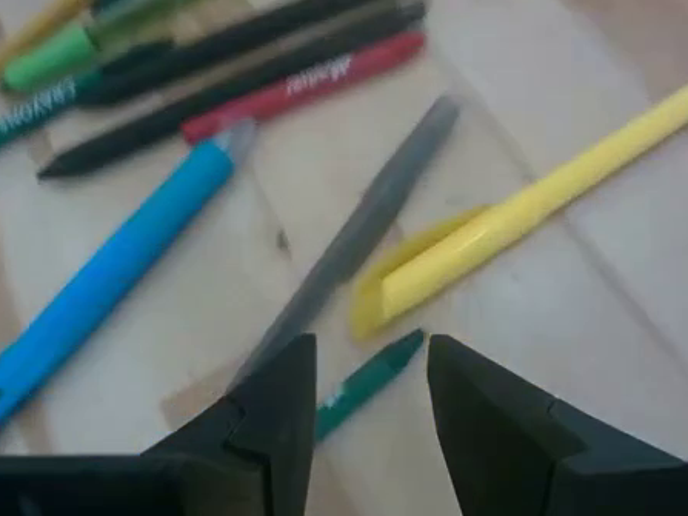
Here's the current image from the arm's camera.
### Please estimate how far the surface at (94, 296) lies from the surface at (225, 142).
6.3 centimeters or so.

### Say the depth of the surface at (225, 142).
Close to 16.3 centimeters.

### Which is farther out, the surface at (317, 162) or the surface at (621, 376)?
The surface at (317, 162), by depth.

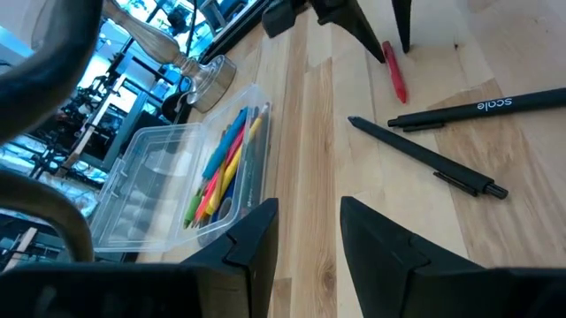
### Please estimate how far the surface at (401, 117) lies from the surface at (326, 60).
16.7 centimeters or so.

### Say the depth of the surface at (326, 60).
Close to 35.9 centimeters.

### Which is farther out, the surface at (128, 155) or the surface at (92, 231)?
The surface at (128, 155), by depth.

